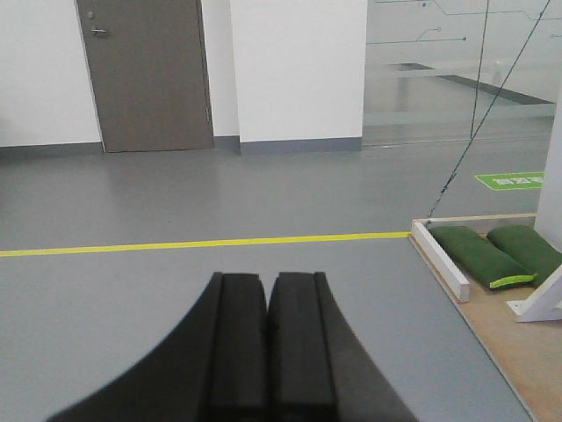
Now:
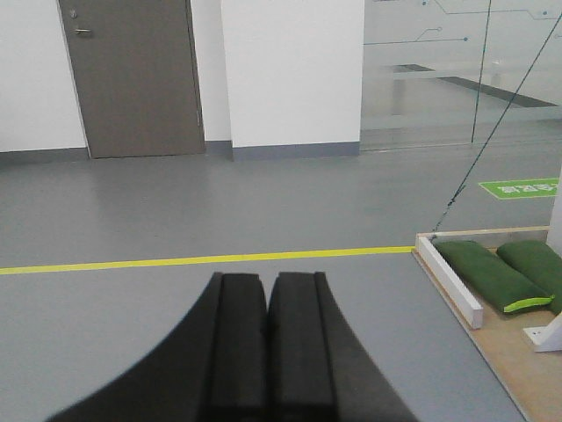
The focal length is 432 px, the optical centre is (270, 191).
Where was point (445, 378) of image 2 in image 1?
[433, 343]
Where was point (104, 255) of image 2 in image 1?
[122, 239]
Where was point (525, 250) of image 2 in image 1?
[513, 234]
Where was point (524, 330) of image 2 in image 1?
[507, 302]
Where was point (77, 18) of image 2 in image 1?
[94, 19]
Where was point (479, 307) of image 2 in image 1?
[467, 282]
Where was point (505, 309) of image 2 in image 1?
[490, 285]
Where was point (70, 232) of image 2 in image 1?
[89, 219]
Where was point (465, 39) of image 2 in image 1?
[464, 38]
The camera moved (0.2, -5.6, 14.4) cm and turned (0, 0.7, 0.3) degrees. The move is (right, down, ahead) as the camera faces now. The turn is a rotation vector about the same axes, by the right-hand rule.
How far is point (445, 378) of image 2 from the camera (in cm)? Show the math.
In image 1: (433, 343)
Lens distortion: small
Corrected for the turn = (433, 343) rotated by (0, -0.7, -0.3) degrees = (428, 341)
Shift in y = 341 - 378 = -37 px
Pixels from centre = 341 - 191 = 150 px
Depth = (focal length × move down - pixels from centre × move ahead) / shift = (432 × (-5.6) - 150 × 14.4) / (-37) = (-2419.2 - 2160) / (-37) = -4579.2 / (-37) = 123.8 cm
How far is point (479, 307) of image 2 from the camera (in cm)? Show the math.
In image 1: (467, 282)
Lens distortion: small
Corrected for the turn = (467, 282) rotated by (0, -0.7, -0.3) degrees = (461, 280)
Shift in y = 280 - 307 = -27 px
Pixels from centre = 280 - 191 = 89 px
Depth = (focal length × move down - pixels from centre × move ahead) / shift = (432 × (-5.6) - 89 × 14.4) / (-27) = (-2419.2 - 1281.6) / (-27) = -3700.8 / (-27) = 137.1 cm
